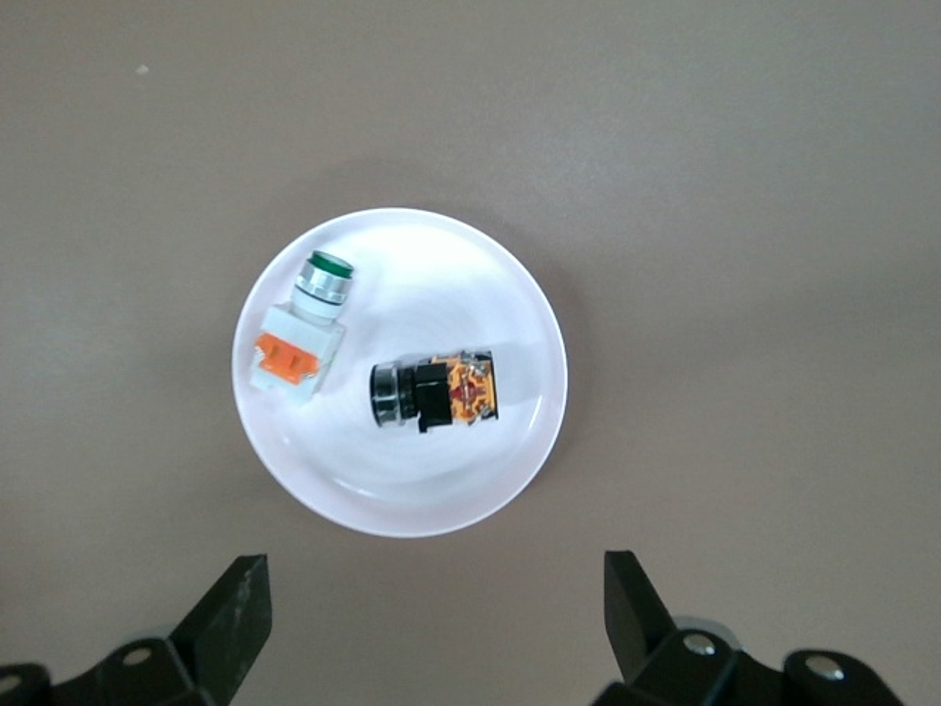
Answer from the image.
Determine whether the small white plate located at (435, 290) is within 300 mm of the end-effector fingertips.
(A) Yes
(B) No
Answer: A
